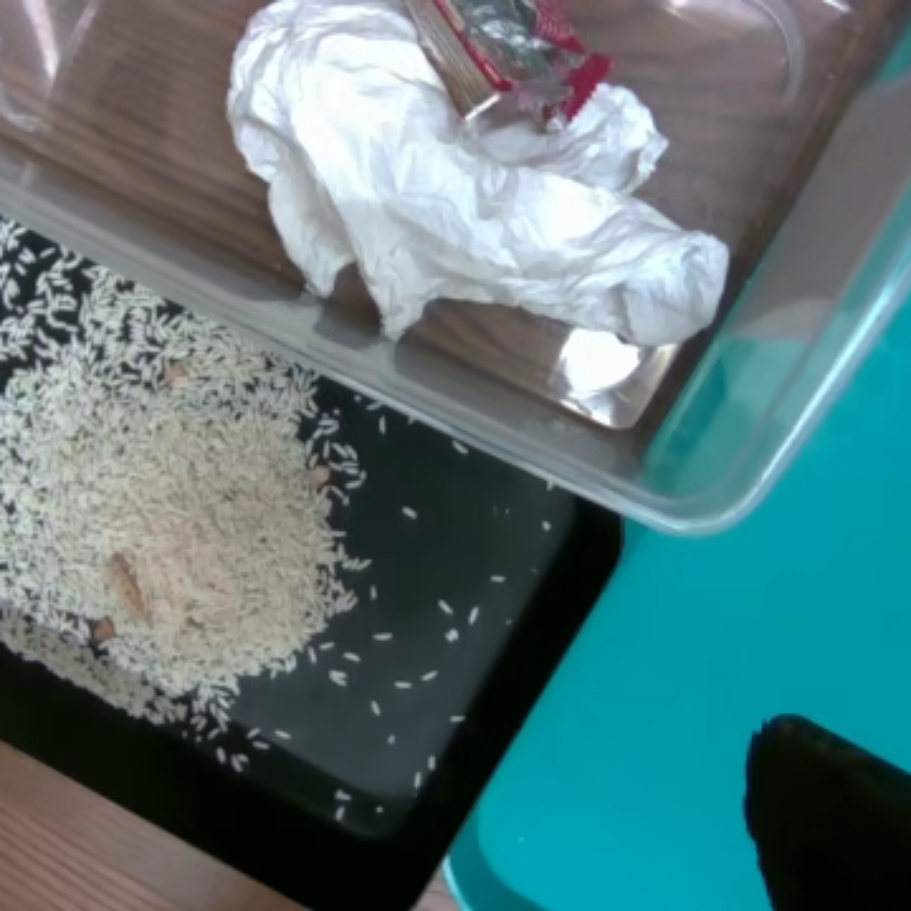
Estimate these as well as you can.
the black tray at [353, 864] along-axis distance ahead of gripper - 6 inches
